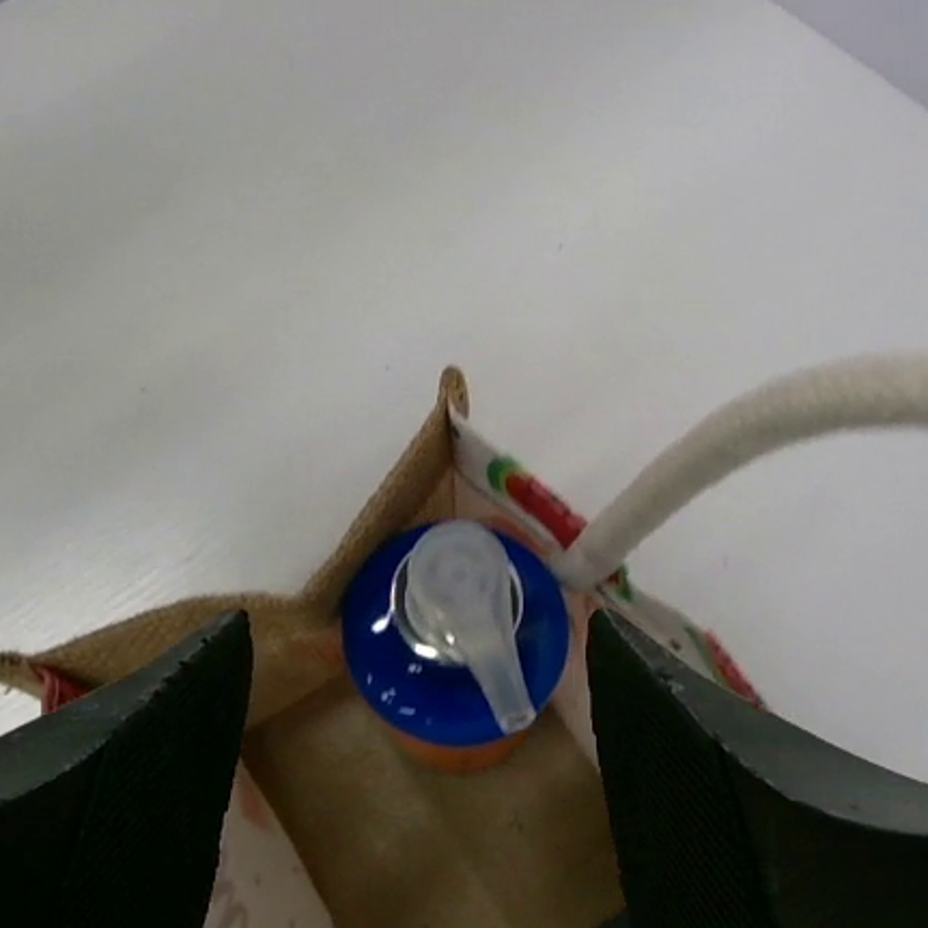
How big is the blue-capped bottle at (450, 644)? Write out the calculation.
Real span ≈ 5.4 cm
Edge pixels: (379, 716), (538, 557)
Span in pixels = √((538 - 379)² + (716 - 557)²) = 225 px
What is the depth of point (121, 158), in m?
0.434
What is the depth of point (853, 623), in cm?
33.8
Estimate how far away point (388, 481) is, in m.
0.200
